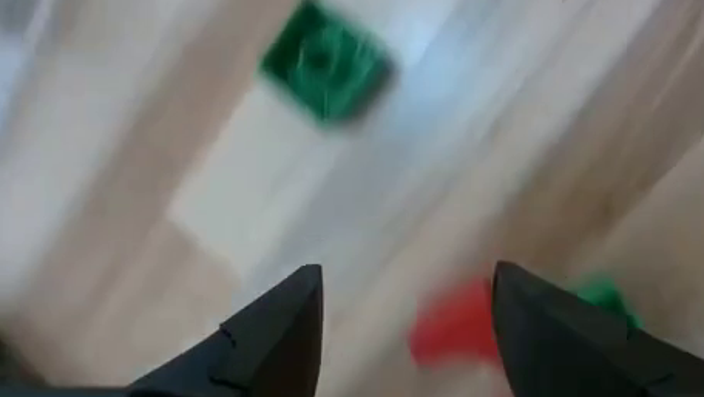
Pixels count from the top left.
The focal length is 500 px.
For this photo, is pixel 644,354 or the red block at 456,329 closer to the camera?
Pixel 644,354 is closer to the camera.
For this photo, is pixel 23,198 or pixel 675,247 closer to the camera?
Pixel 675,247 is closer to the camera.
For this photo, is pixel 613,27 or pixel 13,130 closer to the camera?
Pixel 613,27 is closer to the camera.
For this photo, is pixel 5,366 or pixel 479,309 closer to the camera?
Pixel 479,309 is closer to the camera.
